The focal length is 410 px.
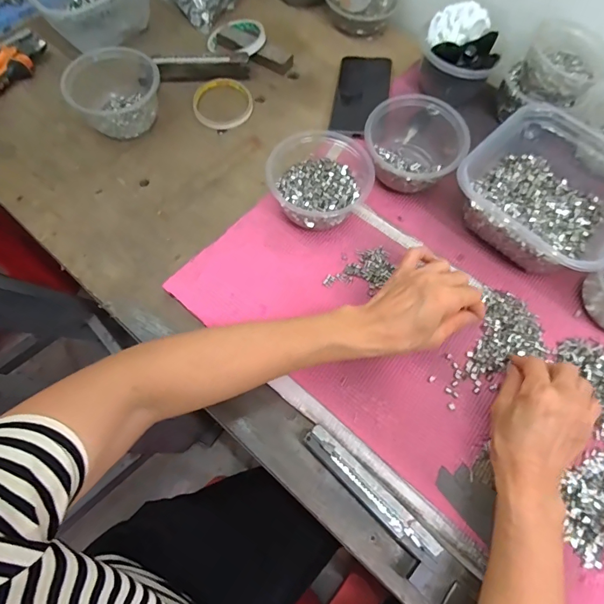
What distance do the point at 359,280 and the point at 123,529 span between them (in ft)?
1.427

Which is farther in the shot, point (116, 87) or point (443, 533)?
point (116, 87)

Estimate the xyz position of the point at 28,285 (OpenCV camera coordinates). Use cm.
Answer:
(-53.2, -3.2, 80.0)

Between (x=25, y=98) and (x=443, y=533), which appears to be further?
(x=25, y=98)

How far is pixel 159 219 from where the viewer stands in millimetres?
499

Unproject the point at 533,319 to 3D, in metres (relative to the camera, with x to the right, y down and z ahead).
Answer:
(0.250, 0.019, 0.444)

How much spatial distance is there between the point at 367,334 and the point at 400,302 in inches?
1.68

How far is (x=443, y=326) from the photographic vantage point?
1.256ft

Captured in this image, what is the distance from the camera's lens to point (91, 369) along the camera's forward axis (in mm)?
319

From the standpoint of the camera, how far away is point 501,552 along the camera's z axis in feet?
1.032

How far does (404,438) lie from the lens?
0.398 metres

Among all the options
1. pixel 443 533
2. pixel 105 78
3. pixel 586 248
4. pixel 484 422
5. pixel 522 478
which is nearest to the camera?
pixel 522 478

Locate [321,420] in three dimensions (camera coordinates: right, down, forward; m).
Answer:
(0.019, 0.116, 0.403)

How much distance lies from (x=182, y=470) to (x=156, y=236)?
2.431 feet

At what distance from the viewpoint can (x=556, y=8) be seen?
0.506 meters

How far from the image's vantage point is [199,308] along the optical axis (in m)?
0.445

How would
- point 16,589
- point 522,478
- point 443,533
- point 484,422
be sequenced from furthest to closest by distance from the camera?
1. point 484,422
2. point 443,533
3. point 522,478
4. point 16,589

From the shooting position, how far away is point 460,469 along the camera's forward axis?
0.387m

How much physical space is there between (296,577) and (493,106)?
68.6 centimetres

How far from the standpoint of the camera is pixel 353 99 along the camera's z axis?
0.720 meters

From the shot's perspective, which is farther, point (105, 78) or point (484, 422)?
point (105, 78)

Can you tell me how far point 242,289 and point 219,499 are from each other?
1.010 ft

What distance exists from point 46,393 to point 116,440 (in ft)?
0.195
